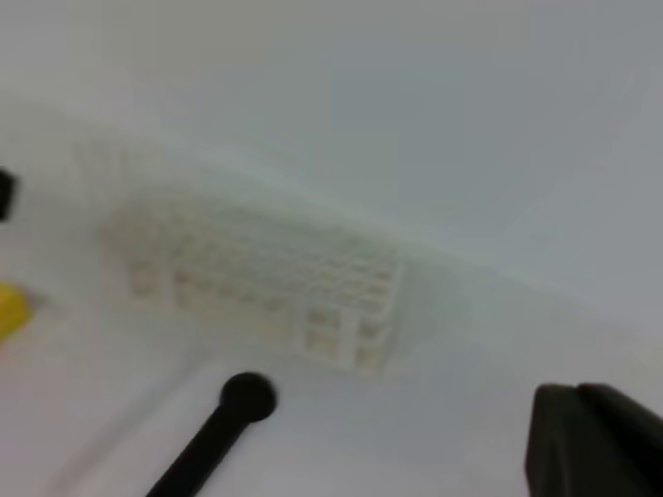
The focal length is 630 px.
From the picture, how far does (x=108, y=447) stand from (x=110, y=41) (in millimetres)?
465

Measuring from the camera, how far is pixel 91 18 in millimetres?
697

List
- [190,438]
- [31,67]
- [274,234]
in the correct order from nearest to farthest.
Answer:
[190,438] < [274,234] < [31,67]

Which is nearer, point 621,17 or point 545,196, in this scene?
point 621,17

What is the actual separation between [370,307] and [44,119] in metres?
0.53

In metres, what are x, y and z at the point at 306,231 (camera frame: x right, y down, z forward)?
(-0.013, -0.031, 0.556)

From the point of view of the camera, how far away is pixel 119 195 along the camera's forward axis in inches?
20.78

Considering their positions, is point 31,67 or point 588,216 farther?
point 31,67

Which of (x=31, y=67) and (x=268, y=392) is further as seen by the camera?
(x=31, y=67)

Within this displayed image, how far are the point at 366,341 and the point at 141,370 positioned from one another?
0.18 m

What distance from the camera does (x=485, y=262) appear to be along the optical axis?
63.7 centimetres

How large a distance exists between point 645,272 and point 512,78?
8.49 inches

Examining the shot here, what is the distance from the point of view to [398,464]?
0.46 meters

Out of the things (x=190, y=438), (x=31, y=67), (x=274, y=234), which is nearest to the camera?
(x=190, y=438)

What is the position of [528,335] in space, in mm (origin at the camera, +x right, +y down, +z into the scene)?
(190, 63, 576)

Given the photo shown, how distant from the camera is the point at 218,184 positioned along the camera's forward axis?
27.78 inches

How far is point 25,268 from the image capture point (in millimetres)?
576

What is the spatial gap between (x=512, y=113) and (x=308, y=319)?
0.816 ft

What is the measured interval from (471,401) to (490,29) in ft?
0.98

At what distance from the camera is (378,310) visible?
0.48 m

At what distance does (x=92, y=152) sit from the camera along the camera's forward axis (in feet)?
2.41

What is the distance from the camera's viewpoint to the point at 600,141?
0.52 metres

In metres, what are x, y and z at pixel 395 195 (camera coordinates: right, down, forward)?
(0.077, -0.073, 0.644)
